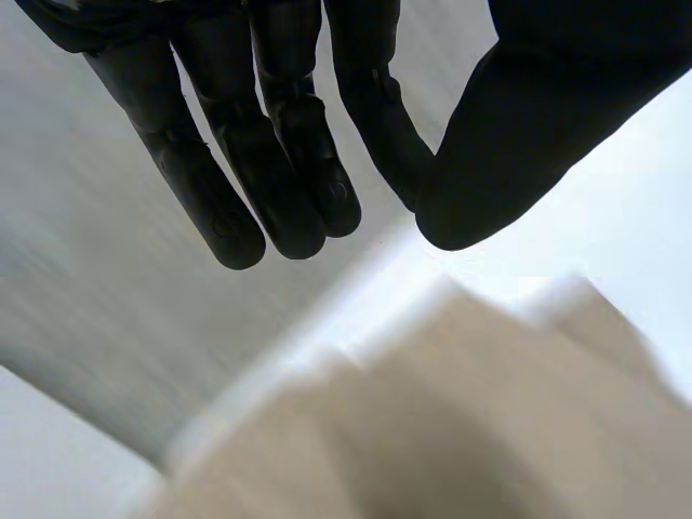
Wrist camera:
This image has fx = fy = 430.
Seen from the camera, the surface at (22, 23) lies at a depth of 16.5 inches.
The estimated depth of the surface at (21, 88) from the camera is 17.0 inches.
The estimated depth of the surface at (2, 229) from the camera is 18.1 inches.
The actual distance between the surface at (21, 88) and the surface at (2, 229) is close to 6.0 inches.
